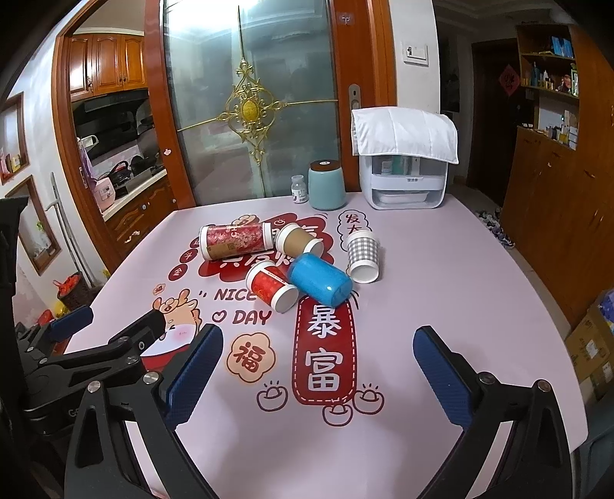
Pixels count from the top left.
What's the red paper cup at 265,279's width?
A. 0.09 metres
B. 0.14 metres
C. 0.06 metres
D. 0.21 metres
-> C. 0.06 metres
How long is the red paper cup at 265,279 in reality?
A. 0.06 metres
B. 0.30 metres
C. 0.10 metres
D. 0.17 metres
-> C. 0.10 metres
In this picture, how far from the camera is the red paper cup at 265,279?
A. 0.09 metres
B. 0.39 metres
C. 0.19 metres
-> B. 0.39 metres
